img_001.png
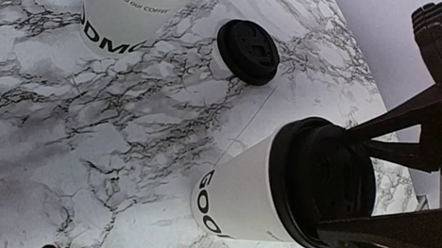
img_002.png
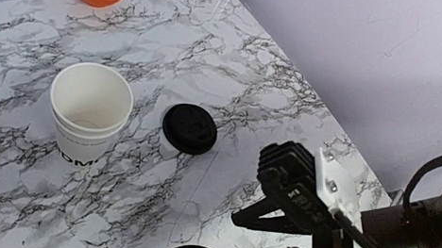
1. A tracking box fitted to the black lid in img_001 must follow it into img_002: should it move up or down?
Down
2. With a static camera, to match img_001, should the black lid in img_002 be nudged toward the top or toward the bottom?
Toward the top
